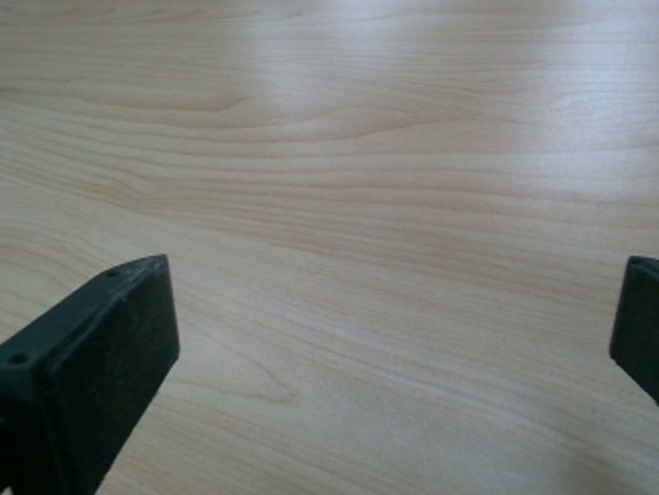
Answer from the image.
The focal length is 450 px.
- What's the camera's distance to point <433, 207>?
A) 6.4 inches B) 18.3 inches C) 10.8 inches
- A) 6.4 inches
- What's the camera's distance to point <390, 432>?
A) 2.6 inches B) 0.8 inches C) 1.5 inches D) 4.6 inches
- D) 4.6 inches
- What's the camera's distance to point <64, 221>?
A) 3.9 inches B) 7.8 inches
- B) 7.8 inches
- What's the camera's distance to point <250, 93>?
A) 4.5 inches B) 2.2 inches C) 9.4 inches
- C) 9.4 inches
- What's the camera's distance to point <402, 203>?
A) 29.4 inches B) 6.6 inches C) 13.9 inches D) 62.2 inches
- B) 6.6 inches
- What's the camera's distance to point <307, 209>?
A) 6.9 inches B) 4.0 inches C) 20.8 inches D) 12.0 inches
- A) 6.9 inches
